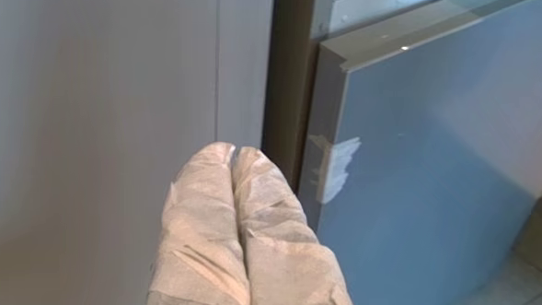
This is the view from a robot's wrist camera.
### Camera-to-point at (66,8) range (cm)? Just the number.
50.0

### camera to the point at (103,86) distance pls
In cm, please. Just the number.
57.0

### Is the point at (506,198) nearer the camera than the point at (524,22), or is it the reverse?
point at (524,22)

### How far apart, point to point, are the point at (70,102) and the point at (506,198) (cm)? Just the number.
87.6

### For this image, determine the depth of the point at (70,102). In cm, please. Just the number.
55.7

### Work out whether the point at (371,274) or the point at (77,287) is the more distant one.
point at (371,274)

